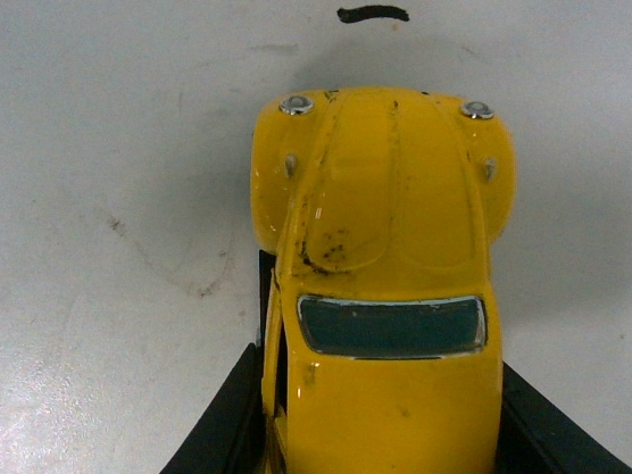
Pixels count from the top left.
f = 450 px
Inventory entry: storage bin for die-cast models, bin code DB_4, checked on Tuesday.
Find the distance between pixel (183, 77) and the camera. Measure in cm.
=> 9.5
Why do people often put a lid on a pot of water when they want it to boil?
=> A lid traps heat and steam, so the water boils sooner.
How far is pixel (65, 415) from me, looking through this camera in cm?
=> 9.9
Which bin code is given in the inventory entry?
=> The bin code is DB_4.
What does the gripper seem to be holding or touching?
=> The yellow toy car
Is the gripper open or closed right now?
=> It looks partly open, with its dark fingers on either side of the toy car.
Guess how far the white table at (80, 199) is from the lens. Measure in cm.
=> 9.5
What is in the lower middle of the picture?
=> A yellow toy car
